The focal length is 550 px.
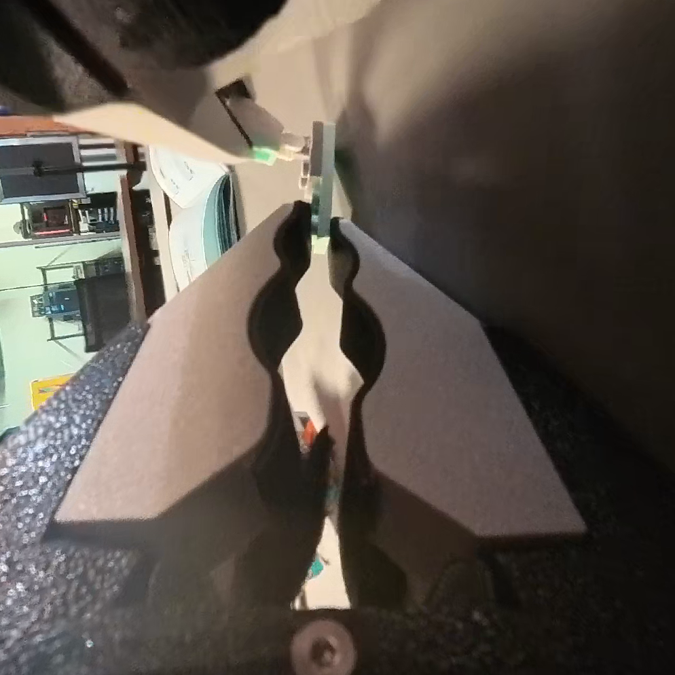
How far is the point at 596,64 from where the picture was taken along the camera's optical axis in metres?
0.073

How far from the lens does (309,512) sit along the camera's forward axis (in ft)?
0.574

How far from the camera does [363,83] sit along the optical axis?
0.131 m

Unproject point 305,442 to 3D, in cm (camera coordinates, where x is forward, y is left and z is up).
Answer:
(21.9, 1.4, -3.9)

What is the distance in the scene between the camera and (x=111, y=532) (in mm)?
66

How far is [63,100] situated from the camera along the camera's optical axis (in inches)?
2.88

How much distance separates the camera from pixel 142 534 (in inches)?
2.58

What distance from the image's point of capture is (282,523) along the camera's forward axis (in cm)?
12.0

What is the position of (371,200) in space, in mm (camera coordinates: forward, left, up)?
(139, -8, 36)

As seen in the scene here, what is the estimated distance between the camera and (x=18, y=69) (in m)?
0.062

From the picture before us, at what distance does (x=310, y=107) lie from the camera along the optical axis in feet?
0.536
